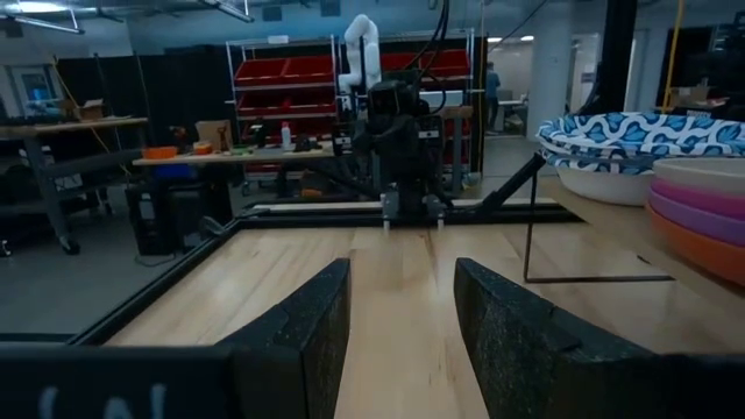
Query: how far forward must the claw go to be level with the orange plate seen at <715, 255>
Result: 7.4 cm
Query: Tell me the sideways distance I'd have to cover to line up with the orange plate seen at <715, 255>.
Result: 16.1 cm to the right
